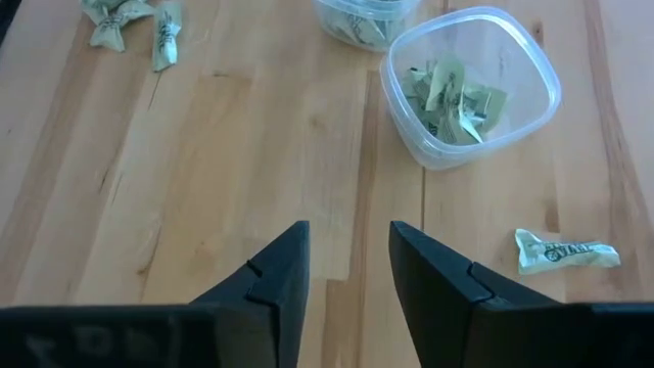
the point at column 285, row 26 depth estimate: 10.7 in
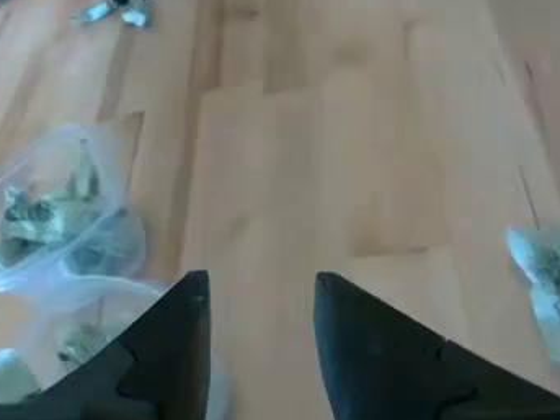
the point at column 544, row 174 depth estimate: 9.6 in
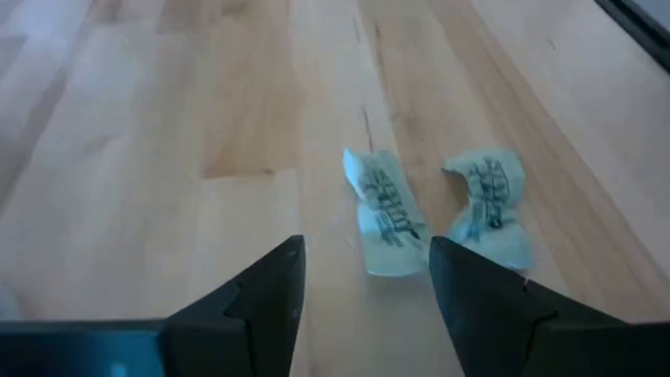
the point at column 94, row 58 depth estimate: 8.2 in
